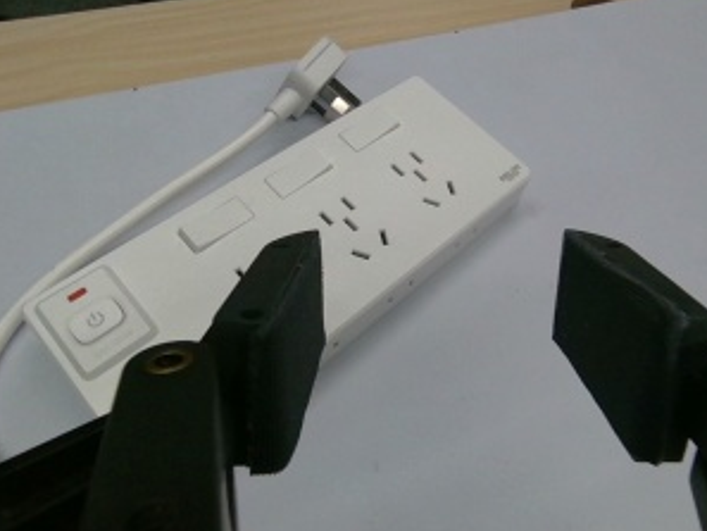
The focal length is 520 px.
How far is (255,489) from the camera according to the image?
0.200m

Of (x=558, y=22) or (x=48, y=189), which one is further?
(x=558, y=22)

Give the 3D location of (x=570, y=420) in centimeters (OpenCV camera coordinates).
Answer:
(9.4, 6.7, 21.5)

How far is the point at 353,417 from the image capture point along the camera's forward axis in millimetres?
213

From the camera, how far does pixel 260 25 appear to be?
353mm

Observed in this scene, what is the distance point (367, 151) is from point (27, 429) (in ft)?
0.588

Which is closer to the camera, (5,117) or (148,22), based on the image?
(5,117)

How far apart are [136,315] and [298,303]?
13.3cm

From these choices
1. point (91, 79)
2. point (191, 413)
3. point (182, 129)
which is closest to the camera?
point (191, 413)

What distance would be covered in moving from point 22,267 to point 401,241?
0.541 feet

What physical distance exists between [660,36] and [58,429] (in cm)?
42.3

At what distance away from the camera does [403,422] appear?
21.3cm

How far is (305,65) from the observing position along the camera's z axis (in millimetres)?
258

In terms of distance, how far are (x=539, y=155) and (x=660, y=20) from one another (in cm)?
17.9

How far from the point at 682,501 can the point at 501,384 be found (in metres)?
0.088

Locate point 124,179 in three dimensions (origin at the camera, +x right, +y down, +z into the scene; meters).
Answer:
(-0.110, -0.042, 0.264)

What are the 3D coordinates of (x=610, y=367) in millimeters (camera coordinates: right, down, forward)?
(45, 18, 87)

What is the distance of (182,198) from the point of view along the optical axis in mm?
257

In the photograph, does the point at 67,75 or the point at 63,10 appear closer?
the point at 67,75

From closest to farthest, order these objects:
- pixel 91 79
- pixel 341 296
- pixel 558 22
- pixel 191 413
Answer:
pixel 191 413, pixel 341 296, pixel 91 79, pixel 558 22

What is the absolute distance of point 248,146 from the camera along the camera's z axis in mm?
275

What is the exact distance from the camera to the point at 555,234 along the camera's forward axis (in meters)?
0.260

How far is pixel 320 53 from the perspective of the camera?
0.263 m
